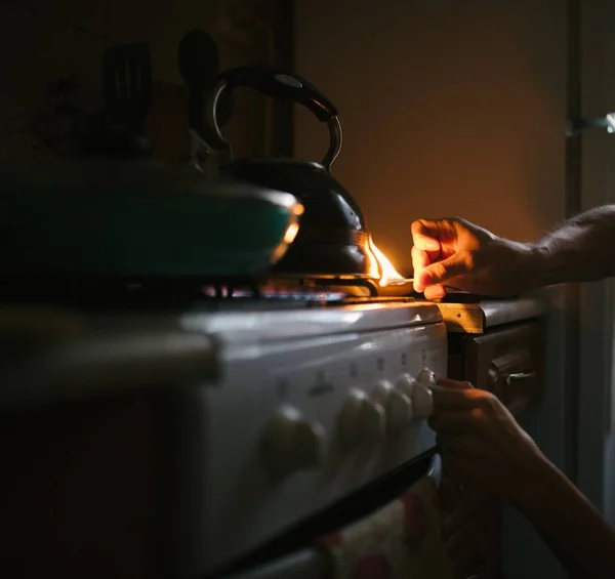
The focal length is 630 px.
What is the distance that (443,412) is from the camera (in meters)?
0.64

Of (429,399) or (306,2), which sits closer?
(429,399)

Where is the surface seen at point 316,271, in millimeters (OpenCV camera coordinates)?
(10, -21, 699)

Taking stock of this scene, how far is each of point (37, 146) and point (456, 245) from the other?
0.63 metres

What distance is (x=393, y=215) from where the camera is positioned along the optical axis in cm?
141

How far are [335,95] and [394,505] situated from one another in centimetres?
114

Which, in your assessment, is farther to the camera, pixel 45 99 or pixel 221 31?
pixel 221 31

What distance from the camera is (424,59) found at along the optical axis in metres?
1.38

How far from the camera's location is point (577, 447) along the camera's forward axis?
48.4 inches

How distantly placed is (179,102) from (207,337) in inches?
35.7

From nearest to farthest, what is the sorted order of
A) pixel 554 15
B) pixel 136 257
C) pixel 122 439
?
pixel 122 439 → pixel 136 257 → pixel 554 15

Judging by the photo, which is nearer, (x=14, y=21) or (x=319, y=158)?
(x=14, y=21)

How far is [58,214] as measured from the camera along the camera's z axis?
1.24 feet

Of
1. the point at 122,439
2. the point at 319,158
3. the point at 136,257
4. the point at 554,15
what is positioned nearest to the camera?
the point at 122,439

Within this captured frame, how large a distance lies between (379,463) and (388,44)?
113cm

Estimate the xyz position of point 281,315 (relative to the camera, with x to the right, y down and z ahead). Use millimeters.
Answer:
(-17, 17, 419)

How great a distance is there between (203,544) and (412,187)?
115 centimetres

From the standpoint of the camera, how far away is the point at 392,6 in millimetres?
1410

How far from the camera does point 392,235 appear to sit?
1.41 metres

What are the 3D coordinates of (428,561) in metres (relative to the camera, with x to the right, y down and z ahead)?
(0.11, 0.24, 0.56)

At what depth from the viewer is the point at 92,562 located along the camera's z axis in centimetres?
32

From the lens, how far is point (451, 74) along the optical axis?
4.43 ft

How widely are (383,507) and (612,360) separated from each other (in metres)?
0.90
